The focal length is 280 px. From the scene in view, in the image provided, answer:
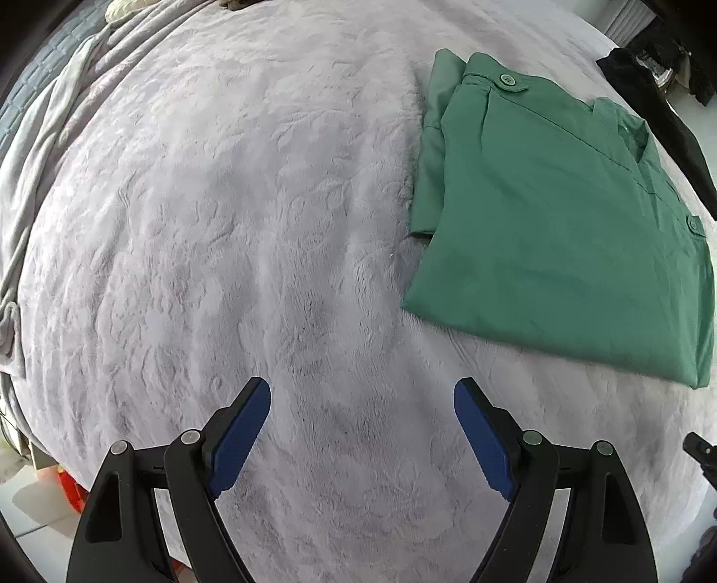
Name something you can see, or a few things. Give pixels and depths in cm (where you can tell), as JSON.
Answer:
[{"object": "folded green shirt", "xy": [556, 215], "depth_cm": 19.0}, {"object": "lilac bedspread", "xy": [251, 215], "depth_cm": 21.7}, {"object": "black garment", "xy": [658, 112]}]

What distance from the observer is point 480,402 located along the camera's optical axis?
0.289 feet

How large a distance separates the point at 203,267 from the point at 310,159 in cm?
13.4

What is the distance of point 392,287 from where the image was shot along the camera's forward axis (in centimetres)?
20.5

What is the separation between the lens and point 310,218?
0.215 m

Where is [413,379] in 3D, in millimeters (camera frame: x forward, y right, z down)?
(193, 39, 53)

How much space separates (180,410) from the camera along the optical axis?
0.605ft

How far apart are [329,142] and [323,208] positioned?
7.4 cm

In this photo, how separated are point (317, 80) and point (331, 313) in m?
0.274

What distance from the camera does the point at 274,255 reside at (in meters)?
0.210

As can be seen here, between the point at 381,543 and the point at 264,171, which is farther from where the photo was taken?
the point at 264,171

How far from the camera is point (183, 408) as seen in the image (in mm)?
185

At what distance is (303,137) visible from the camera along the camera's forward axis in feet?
0.753

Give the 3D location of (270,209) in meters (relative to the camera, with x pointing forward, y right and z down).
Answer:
(0.217, -0.075, -0.081)

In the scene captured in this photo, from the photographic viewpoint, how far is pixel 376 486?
17.7cm

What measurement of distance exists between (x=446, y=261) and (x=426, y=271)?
0.016m
